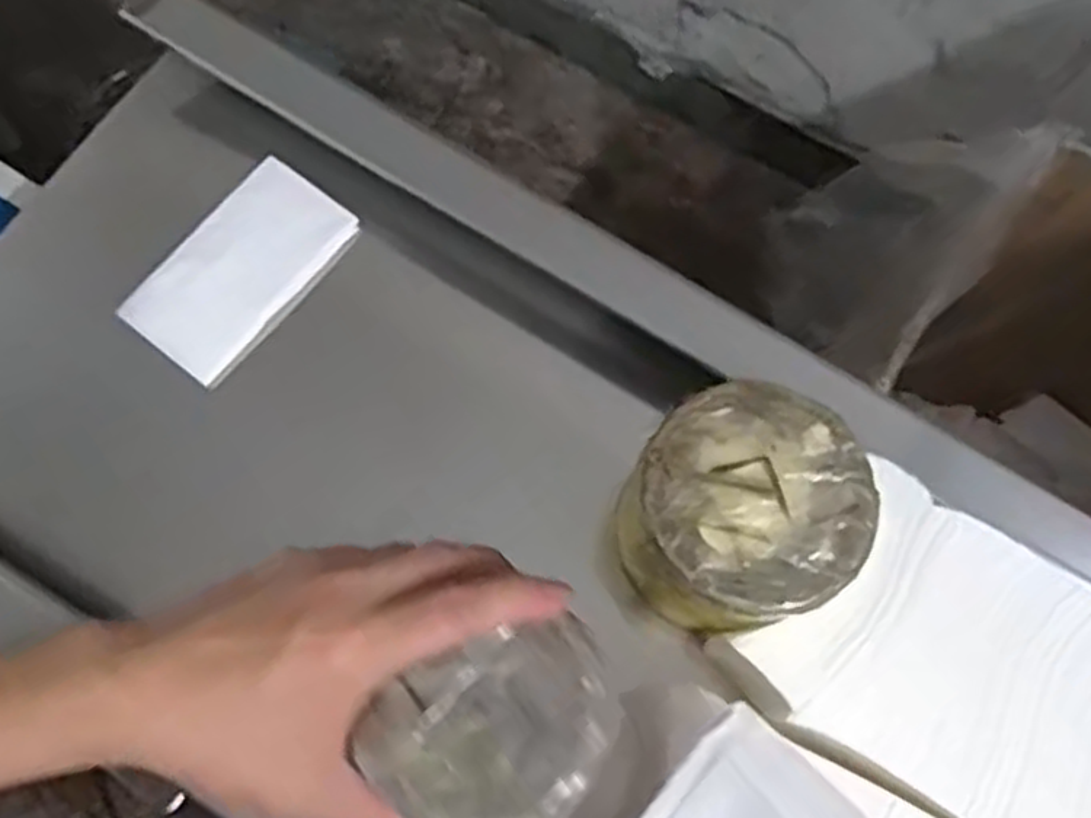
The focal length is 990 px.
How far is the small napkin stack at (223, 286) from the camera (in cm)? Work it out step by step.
Endpoints: (322, 190), (162, 354)
Actual size: about 12.0 cm
Size in the image = sqrt((322 - 162)^2 + (354 - 190)^2) = 229 px
Depth = focal length * actual size / size in the image = 990 * 12.0 / 229 = 51.9 cm
